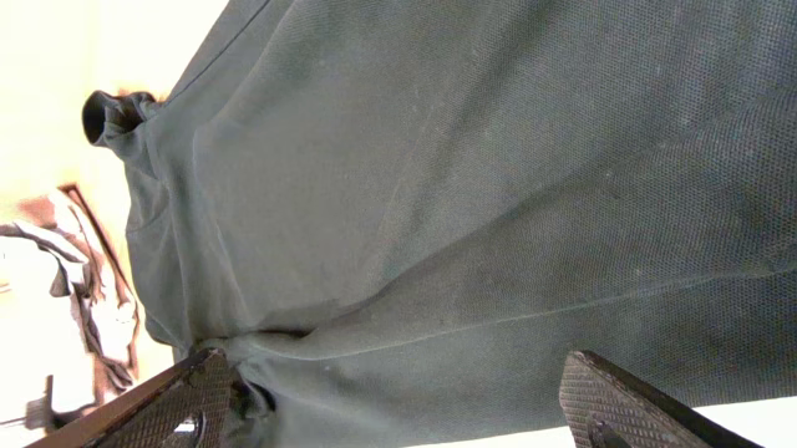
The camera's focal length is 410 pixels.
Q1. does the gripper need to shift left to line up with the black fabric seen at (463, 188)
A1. No

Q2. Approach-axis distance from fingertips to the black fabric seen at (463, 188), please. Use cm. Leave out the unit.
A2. 9.9

